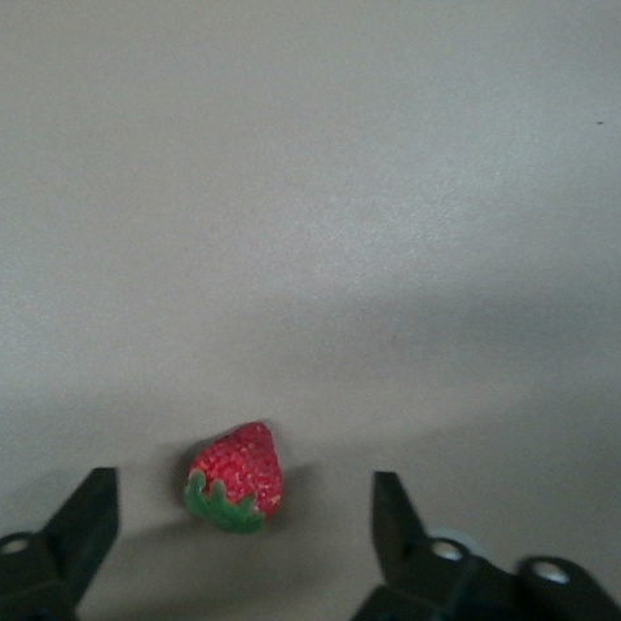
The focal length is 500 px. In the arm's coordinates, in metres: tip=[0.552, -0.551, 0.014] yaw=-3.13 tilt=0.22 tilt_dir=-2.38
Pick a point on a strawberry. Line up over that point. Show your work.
Strawberry: at (234, 485)
Where the gripper would land: (245, 505)
Gap right in the image ≈ -0.003 m
Gap up in the image ≈ 0.008 m
Image right, in the arm's axes = (cos(yaw), sin(yaw)) = (cos(-3.13), sin(-3.13)) = (-1.000, -0.012)
Image up, in the arm's axes = (-sin(yaw), cos(yaw)) = (0.012, -1.000)
Move = gap right · image right + gap up · image up = -0.003 · (-1.000, -0.012) + 0.008 · (0.012, -1.000) = (0.003, -0.008) m
New position = tip + move = (0.552, -0.551) + (0.003, -0.008) = (0.555, -0.559) m
Distance to move = √(0.003² + (-0.008)²) = 0.009 m
Lined up to begin with (within 0.02 m)? 0.009 < 0.02, so yes
